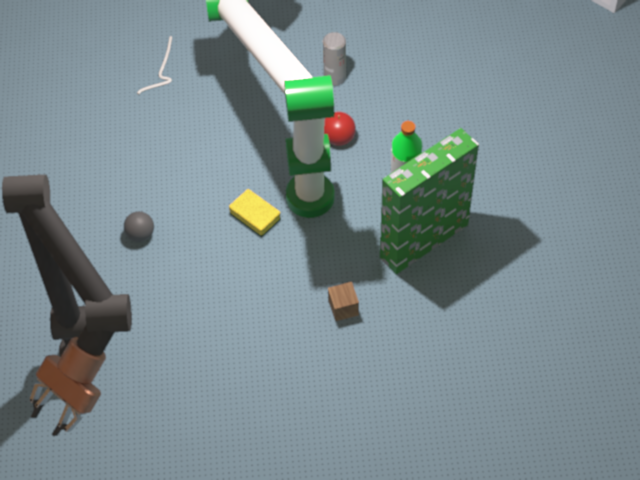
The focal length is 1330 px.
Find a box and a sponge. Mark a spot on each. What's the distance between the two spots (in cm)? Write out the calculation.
Box: pixel (427, 200), depth: about 268.4 cm
Sponge: pixel (254, 212), depth: about 289.5 cm
Gap in the image plane: about 36.1 cm
Depth gap = 289.5 - 268.4 = 21.1 cm
Distance = sqrt(gap in the image plane^2 + depth gap^2) = sqrt(36.1^2 + 21.1^2) = 41.8 cm
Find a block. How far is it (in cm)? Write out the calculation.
Pixel: (343, 301)
Edge pixels: (339, 285), (347, 317)
Span in the image = sqrt((347 - 339)^2 + (317 - 285)^2) = 33 px
Physical span: about 7.1 cm
Distance = focal length * physical span / span in the image = 1330 * 7.1 / 33 = 286.2 cm
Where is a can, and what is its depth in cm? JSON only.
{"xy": [334, 57], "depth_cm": 304.0}
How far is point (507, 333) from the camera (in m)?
2.75
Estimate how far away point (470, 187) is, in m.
2.77
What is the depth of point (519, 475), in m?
2.58
